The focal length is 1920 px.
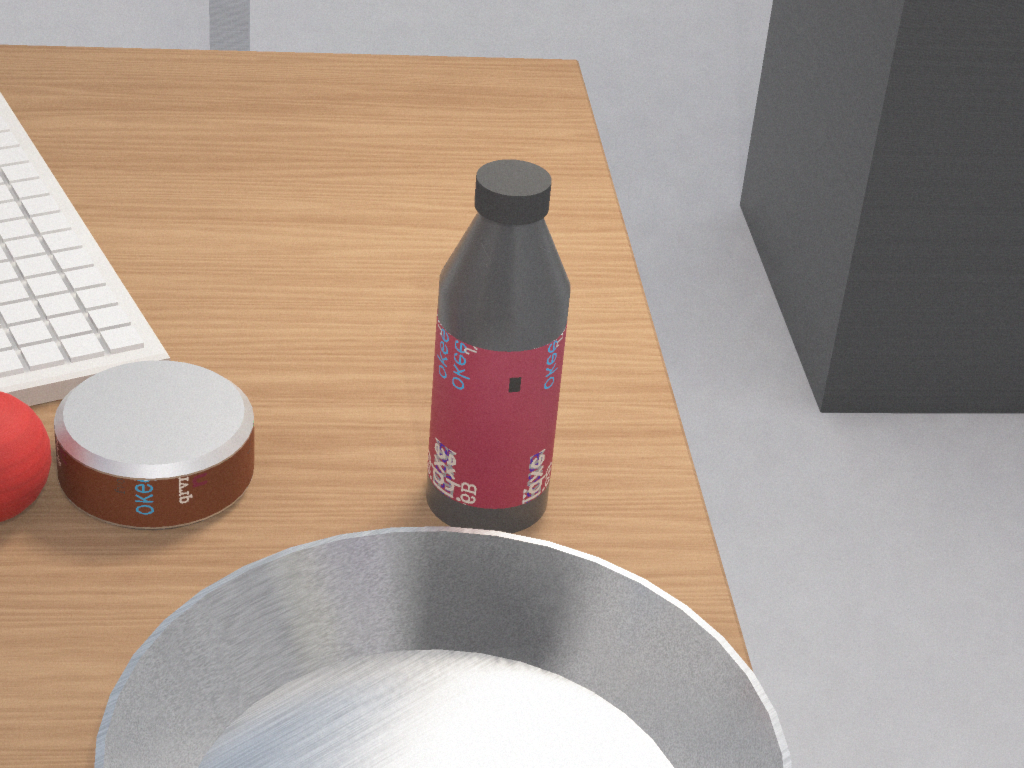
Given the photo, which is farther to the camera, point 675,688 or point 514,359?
point 514,359

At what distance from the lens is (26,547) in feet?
2.624

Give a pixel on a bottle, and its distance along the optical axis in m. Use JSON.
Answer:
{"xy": [498, 357], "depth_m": 0.775}

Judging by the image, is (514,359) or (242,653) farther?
(514,359)

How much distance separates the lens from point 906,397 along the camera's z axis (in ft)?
6.645

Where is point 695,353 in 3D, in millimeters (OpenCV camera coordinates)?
(202, -34, 2107)

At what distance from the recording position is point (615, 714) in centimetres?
73.9

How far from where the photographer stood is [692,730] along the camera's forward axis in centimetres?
71.6

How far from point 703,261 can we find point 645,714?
1571mm

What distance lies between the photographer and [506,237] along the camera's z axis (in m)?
0.759

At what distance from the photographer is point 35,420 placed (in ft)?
2.616

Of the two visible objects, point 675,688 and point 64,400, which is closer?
point 675,688

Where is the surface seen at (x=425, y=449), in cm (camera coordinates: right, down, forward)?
(-4.0, 3.0, 87.6)

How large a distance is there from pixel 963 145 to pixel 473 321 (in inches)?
47.00

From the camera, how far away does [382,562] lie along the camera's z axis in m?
0.755

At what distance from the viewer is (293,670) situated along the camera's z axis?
0.741 metres

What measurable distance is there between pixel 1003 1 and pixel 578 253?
2.940 feet

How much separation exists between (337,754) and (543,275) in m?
0.205
